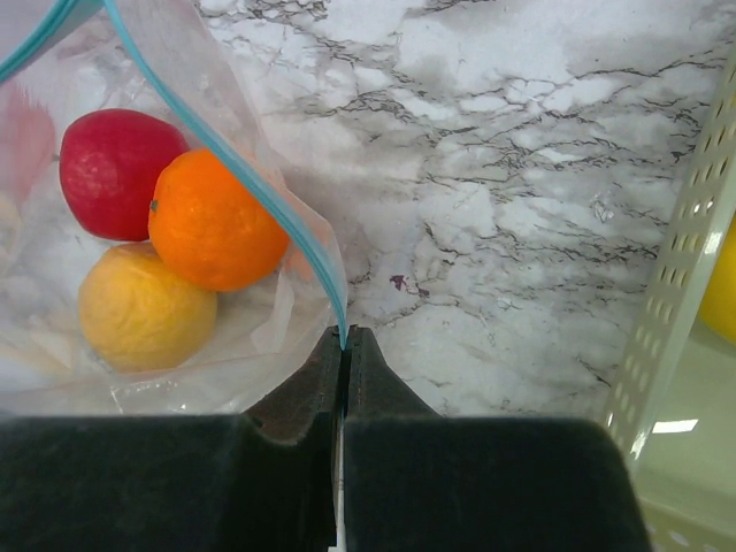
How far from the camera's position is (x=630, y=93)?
224 mm

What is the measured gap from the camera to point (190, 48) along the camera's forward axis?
0.294 m

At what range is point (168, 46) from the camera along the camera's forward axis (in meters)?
0.297

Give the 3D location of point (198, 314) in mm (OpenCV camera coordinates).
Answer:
(-97, 20, 252)

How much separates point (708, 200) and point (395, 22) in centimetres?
18.6

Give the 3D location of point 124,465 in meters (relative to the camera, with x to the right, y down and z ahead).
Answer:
(-0.017, 0.013, 0.031)

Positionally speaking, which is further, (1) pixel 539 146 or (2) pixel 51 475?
(1) pixel 539 146

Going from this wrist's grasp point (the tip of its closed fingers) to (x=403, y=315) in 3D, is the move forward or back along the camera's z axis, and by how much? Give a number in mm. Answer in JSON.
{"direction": "forward", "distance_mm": 121}

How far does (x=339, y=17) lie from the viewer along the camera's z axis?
26.5cm

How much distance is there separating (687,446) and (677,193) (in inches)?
5.09

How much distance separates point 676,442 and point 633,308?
2.85 inches

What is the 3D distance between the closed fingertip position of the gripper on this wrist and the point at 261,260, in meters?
0.103

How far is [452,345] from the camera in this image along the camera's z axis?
26.3 cm

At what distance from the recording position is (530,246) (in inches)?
9.63

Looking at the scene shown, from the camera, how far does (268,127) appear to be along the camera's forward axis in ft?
0.937

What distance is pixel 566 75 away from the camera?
0.760 ft

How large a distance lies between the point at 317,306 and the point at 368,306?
0.033 m

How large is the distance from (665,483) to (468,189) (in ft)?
0.614

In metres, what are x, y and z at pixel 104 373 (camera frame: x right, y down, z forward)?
(-0.208, 0.073, 0.347)

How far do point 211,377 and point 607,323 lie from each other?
0.827ft

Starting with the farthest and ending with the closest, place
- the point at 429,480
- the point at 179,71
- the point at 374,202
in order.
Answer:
the point at 179,71
the point at 374,202
the point at 429,480

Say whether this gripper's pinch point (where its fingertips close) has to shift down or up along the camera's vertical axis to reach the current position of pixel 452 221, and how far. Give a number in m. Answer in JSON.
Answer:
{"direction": "up", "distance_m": 0.052}

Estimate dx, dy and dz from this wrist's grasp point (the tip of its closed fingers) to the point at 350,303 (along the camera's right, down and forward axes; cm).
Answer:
(-0.7, -0.5, 13.0)

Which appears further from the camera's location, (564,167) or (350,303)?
(350,303)

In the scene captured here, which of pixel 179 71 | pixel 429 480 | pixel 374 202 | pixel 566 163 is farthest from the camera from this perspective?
pixel 179 71

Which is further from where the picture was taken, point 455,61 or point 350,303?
point 350,303

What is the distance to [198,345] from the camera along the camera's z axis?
0.266m
